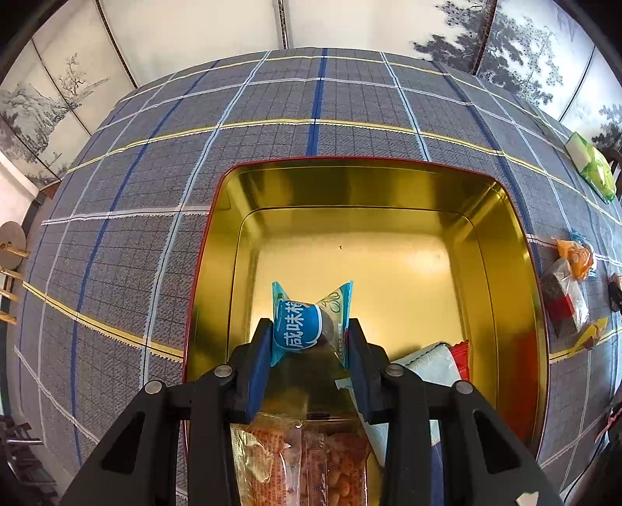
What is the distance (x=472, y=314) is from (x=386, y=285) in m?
0.066

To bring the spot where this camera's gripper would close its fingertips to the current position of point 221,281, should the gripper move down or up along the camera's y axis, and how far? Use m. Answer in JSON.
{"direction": "up", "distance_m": 0.025}

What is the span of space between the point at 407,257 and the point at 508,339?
0.298 feet

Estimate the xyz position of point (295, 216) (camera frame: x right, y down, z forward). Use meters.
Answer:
(-0.009, -0.032, 0.159)

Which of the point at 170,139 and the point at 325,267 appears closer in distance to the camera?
the point at 325,267

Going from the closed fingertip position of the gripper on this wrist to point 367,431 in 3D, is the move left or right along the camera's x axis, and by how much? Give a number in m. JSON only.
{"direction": "right", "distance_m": 0.027}

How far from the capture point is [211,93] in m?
0.251

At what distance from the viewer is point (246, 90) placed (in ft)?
0.794

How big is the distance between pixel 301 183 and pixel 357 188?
34 mm

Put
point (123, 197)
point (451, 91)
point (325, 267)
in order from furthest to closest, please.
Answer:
point (451, 91), point (123, 197), point (325, 267)

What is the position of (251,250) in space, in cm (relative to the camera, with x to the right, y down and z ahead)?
(-3.8, -0.9, 15.2)

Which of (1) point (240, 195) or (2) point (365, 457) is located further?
(1) point (240, 195)

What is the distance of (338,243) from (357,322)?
0.192ft

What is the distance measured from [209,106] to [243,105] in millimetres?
52

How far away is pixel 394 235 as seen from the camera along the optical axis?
5.97 inches

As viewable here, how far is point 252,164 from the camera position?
0.388 ft

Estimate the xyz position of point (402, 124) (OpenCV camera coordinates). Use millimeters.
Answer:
(95, -142, 200)

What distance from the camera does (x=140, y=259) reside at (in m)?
0.157

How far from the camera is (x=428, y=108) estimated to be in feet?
0.706

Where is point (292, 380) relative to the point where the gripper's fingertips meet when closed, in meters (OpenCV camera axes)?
(-0.009, 0.030, -0.009)

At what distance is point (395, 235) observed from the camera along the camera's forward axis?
0.152m

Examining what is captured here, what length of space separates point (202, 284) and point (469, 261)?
0.551 feet

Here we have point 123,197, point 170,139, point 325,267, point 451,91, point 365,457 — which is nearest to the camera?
point 365,457

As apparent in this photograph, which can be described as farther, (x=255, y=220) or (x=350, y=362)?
(x=255, y=220)

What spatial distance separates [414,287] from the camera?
139 mm

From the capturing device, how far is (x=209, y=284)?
107mm

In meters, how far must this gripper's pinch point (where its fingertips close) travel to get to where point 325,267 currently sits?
0.038
